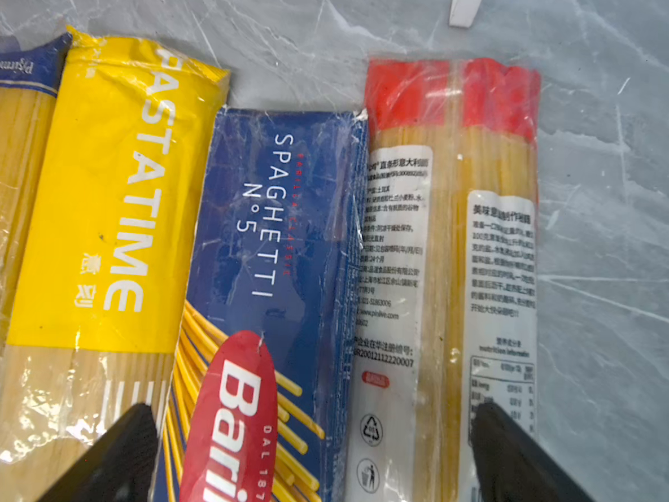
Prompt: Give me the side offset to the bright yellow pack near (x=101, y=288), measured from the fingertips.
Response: Left 9.3 centimetres

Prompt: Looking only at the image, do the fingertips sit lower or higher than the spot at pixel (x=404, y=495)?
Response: Higher

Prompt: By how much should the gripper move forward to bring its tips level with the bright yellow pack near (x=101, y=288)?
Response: 7.2 centimetres

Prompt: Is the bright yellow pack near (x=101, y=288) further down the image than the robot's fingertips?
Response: No

